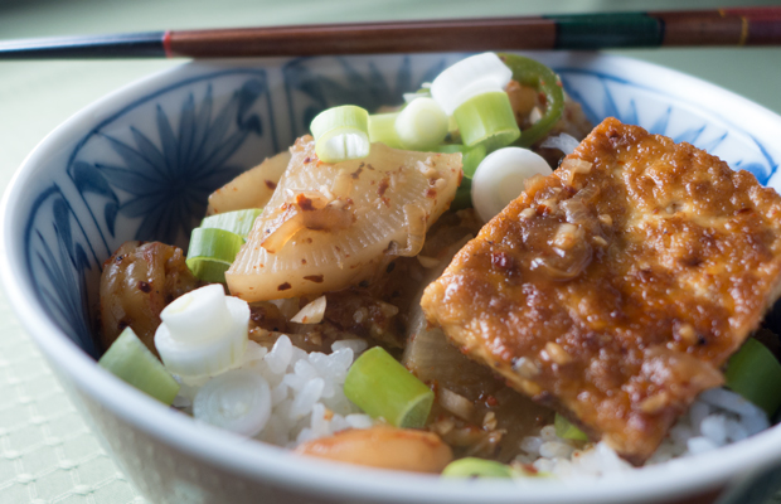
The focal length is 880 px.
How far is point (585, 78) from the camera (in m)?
0.200
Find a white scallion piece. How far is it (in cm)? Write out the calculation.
Location: (203, 333)
Edge pixels: (164, 363), (245, 301)
Span in pixels = sqrt((245 - 164)^2 + (363 - 301)^2) = 102 px
Physical span ≈ 1.6 cm
Distance from the camera = focal length * physical span / span in pixels = 880 * 1.6 / 102 = 13.8 cm
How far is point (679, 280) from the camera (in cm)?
13.7
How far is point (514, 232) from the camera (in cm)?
14.5
